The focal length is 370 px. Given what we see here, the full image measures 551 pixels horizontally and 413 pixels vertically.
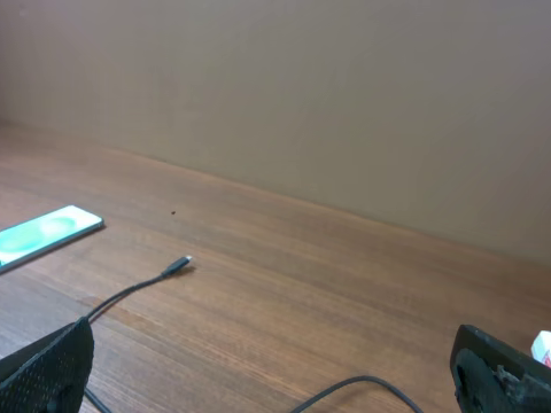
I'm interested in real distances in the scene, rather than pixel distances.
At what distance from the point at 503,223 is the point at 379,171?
0.196m

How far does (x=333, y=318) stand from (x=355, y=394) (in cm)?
9.1

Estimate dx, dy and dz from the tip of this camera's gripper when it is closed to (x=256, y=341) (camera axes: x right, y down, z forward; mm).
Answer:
(-17, 91, 252)

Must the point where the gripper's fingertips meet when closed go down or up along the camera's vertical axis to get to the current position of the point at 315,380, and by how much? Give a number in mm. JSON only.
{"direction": "down", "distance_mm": 113}

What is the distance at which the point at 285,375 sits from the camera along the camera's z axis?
31.6 cm

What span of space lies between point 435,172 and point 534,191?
0.436ft

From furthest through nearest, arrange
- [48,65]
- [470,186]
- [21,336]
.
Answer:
[48,65] → [470,186] → [21,336]

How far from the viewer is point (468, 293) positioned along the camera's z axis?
465mm

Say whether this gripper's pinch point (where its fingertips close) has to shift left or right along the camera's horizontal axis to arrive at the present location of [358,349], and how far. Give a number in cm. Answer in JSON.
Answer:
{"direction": "right", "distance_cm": 8.0}

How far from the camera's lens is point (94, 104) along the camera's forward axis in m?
0.769

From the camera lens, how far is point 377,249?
0.535 m

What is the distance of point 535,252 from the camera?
1.811 ft

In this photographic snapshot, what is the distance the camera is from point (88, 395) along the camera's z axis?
10.83 inches

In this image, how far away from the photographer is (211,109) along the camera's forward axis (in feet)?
2.199

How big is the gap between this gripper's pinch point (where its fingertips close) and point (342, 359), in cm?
27.4

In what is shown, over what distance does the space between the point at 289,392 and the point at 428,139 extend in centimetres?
41.6

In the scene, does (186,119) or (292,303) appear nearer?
(292,303)

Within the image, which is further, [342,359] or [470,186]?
[470,186]

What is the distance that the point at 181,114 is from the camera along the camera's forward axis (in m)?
0.697

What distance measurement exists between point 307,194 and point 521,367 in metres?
0.589

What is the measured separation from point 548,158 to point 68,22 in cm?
86.1

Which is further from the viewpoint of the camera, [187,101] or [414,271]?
[187,101]

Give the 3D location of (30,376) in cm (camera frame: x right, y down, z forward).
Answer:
(-4.7, 3.3, 7.1)

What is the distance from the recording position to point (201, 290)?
402mm

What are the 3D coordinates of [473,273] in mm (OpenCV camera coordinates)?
(271, 92, 509)

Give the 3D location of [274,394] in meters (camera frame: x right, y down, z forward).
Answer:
(0.000, 0.151, 0.298)

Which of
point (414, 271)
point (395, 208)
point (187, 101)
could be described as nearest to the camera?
point (414, 271)
